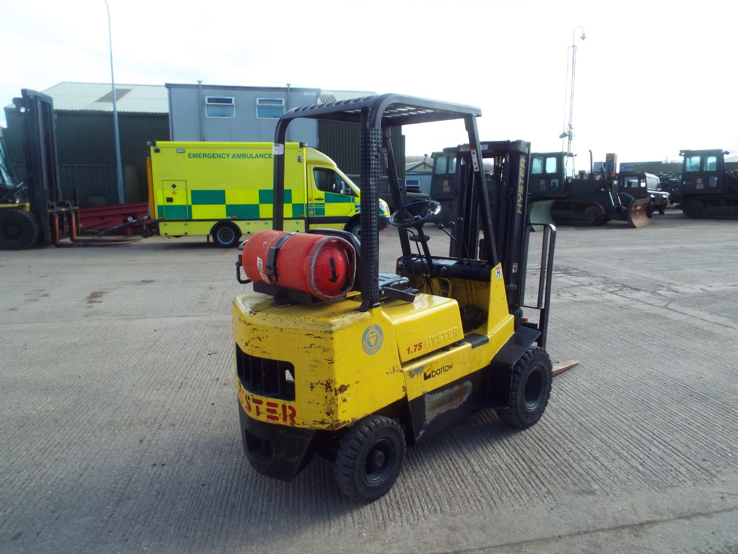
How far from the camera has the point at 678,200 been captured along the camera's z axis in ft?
77.1

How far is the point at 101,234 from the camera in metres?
17.0

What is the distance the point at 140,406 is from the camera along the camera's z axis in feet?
14.5

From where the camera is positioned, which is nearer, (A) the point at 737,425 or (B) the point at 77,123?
(A) the point at 737,425

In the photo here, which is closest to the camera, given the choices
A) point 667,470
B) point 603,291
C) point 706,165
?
point 667,470

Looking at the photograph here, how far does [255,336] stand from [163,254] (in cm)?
1138

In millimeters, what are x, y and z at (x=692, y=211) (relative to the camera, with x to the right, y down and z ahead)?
(13482, -2735, 23141)

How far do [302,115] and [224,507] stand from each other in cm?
233

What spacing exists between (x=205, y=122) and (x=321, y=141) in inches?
190

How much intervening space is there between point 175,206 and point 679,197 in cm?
2041

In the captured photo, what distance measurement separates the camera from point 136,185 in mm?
23234

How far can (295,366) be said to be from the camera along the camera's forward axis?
2.81 metres

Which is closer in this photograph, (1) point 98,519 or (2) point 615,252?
(1) point 98,519

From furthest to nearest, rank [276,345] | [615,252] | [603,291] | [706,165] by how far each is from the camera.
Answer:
[706,165]
[615,252]
[603,291]
[276,345]

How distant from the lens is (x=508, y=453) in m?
3.67

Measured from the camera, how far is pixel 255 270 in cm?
311

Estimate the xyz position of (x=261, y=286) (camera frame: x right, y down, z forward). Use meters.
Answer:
(-0.62, 0.05, 3.19)

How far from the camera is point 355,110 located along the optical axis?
11.3 feet

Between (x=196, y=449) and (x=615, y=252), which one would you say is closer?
(x=196, y=449)

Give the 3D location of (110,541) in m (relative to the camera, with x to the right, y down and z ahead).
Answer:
(-1.30, 1.33, 2.79)

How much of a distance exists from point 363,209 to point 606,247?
1267cm

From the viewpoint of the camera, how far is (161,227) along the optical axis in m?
13.8

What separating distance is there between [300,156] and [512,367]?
36.3 feet
